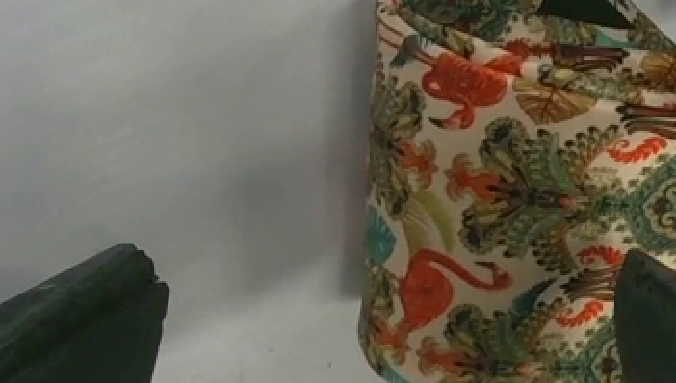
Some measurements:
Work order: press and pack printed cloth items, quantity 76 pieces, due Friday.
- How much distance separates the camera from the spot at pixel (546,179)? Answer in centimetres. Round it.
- About 15 centimeters
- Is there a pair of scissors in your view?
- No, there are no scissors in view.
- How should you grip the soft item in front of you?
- Pinch an edge gently, without snagging it
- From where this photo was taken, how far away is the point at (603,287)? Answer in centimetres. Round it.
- About 16 centimeters
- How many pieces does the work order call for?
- 76 pieces
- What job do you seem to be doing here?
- Handling or folding fabric
